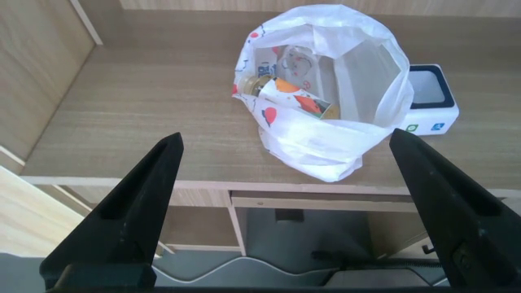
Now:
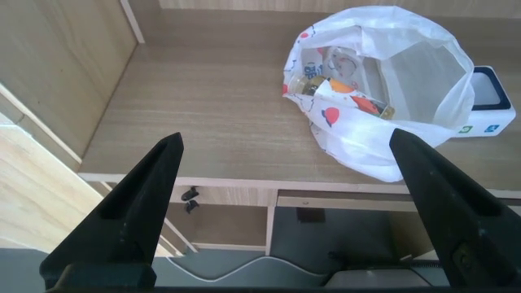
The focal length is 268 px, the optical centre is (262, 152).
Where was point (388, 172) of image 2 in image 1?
[328, 171]
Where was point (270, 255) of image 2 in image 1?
[247, 255]
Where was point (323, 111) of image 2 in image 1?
[263, 111]
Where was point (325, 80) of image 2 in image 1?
[270, 80]
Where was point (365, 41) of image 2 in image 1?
[318, 39]
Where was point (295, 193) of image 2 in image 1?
[247, 193]
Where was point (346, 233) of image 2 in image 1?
[324, 232]
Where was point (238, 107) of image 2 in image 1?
[189, 108]
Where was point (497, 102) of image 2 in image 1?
[442, 100]
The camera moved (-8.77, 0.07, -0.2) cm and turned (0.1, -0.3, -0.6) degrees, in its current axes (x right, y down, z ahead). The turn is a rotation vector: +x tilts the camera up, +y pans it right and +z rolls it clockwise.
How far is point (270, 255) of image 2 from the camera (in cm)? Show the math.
Match in image 1: (247, 255)
Lens distortion: small
With the camera's turn undone = (247, 255) rotated by (-0.1, 0.3, 0.6) degrees = (247, 255)
Parallax in x = 247 − 270 = -23 px
Pixels from centre = 247 − 262 = -15 px
Depth = (focal length × move right − pixels from centre × move ahead) ÷ parallax = (268 × (-8.77) − (-15) × (-0.2)) ÷ (-23) = (-2350.36 − 3) ÷ (-23) = -2353.36 ÷ (-23) = 102.3 cm
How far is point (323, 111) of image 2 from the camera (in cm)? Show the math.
Match in image 1: (263, 111)
Lens distortion: small
With the camera's turn undone = (263, 111) rotated by (-0.1, 0.3, 0.6) degrees = (265, 111)
Parallax in x = 265 − 323 = -58 px
Pixels from centre = 265 − 262 = 3 px
Depth = (focal length × move right − pixels from centre × move ahead) ÷ parallax = (268 × (-8.77) − 3 × (-0.2)) ÷ (-58) = (-2350.36 − (-0.6)) ÷ (-58) = -2349.76 ÷ (-58) = 40.5 cm
